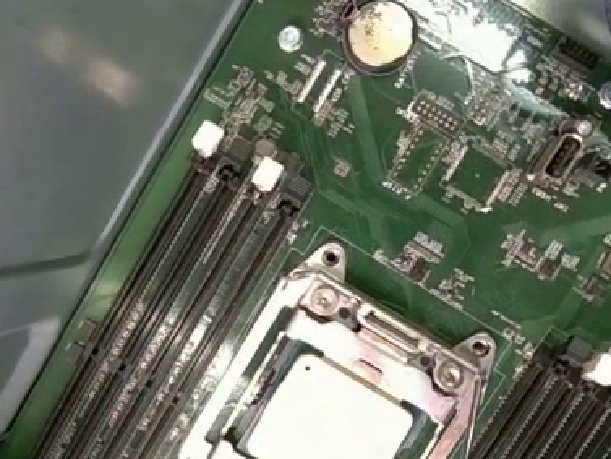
Let me know the depth of the spot at pixel [383, 271]. Give it in centimetres. Just the number. 20.4
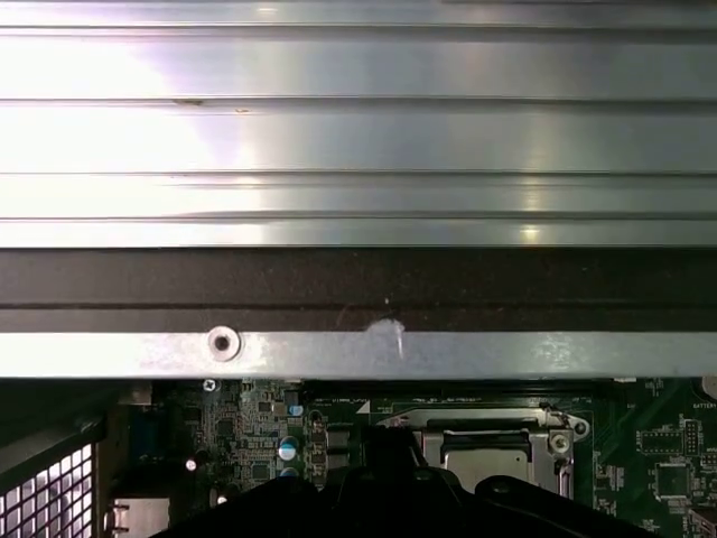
Let me know the depth of the spot at pixel [357, 250]. Give it in centimetres. Just the number. 6.2
